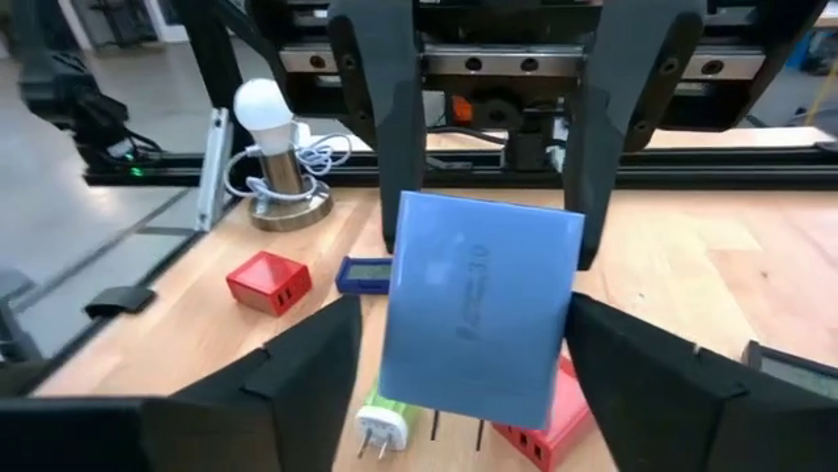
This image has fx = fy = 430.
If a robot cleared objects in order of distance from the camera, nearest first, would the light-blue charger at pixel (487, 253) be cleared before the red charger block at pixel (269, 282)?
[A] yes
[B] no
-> A
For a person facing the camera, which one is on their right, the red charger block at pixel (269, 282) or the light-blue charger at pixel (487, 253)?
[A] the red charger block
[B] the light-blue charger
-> A
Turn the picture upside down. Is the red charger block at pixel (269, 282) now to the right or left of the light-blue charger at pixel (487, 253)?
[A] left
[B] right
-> B
